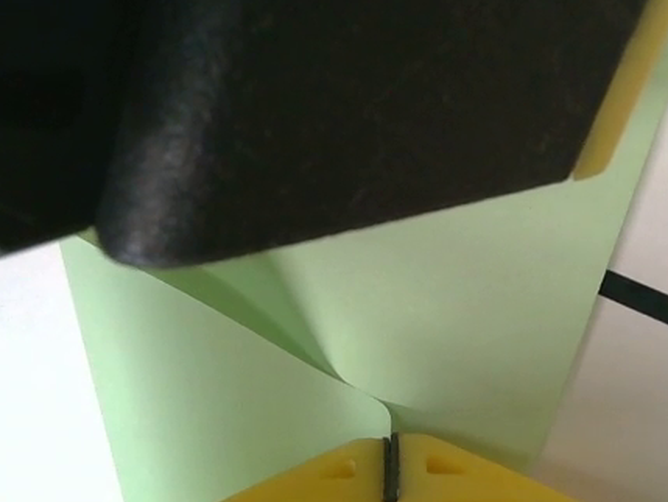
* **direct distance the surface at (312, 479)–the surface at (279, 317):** 3.8 cm.
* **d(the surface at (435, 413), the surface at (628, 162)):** 4.9 cm.
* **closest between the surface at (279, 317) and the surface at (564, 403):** The surface at (564, 403).
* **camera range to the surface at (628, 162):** 9.0 cm.
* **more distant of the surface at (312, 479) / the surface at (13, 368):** The surface at (13, 368).
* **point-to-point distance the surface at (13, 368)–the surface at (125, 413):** 2.9 cm.
